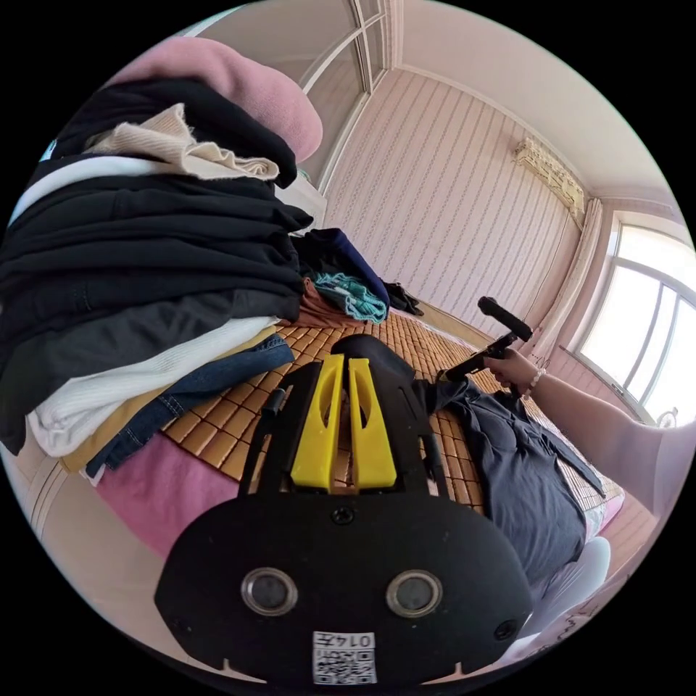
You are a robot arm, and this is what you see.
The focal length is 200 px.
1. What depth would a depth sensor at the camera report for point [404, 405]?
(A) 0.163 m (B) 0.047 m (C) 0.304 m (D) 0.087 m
D
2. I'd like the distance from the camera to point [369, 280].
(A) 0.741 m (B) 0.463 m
B
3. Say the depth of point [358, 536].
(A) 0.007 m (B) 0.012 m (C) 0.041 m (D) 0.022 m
C
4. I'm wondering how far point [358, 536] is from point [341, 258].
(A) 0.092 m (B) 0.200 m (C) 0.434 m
C
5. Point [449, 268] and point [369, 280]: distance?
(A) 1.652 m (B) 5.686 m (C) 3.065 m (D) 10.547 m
A
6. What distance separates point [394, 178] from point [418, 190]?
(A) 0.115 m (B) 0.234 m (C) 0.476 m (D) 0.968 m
B
